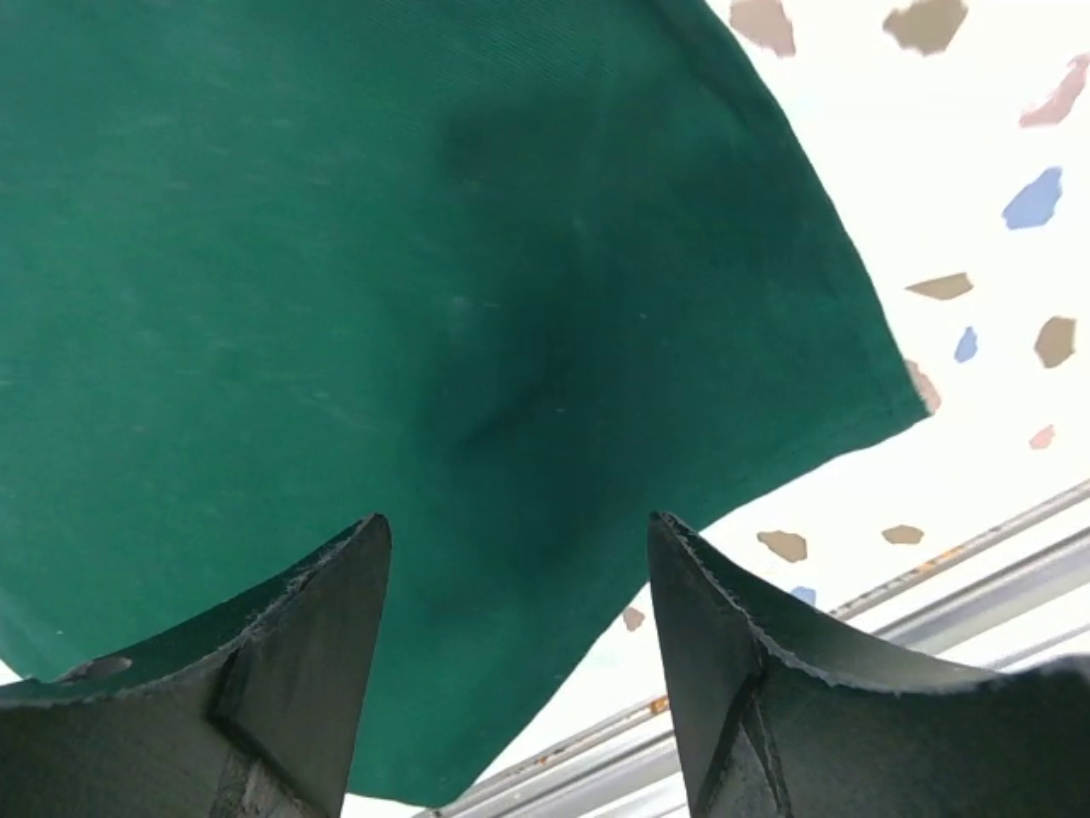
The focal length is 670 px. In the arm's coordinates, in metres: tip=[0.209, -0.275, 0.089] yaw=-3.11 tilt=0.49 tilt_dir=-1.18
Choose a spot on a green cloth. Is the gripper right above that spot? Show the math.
Green cloth: pixel (494, 273)
Going straight down, the gripper lands at: (555, 441)
Gap right in the image ≈ -0.013 m
Gap up in the image ≈ 0.048 m
Image right, in the arm's axes = (cos(yaw), sin(yaw)) = (cos(-3.11), sin(-3.11)) = (-1.000, -0.032)
Image up, in the arm's axes = (-sin(yaw), cos(yaw)) = (0.032, -1.000)
Move = gap right * image right + gap up * image up = -0.013 * (-1.000, -0.032) + 0.048 * (0.032, -1.000) = (0.015, -0.048) m
Goal = tip + move = (0.209, -0.275) + (0.015, -0.048) = (0.224, -0.323) m
Length of the move = sqrt(0.015^2 + (-0.048)^2) = 0.050 m
Lined up (within 0.02 m)? 0.050 >= 0.02, so no
